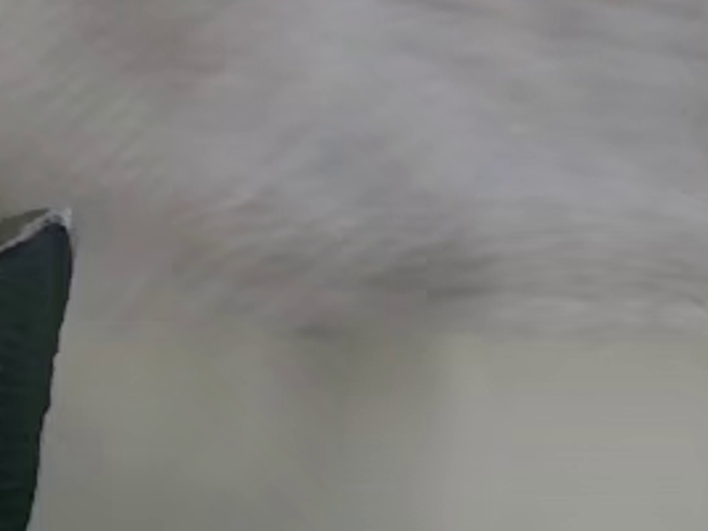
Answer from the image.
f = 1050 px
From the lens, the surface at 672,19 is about 217 mm away.
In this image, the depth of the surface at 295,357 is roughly 138 mm.
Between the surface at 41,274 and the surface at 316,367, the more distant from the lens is the surface at 316,367.
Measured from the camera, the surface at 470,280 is 156 mm away.
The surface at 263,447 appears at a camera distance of 131 mm.
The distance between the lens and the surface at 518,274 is 160 mm.
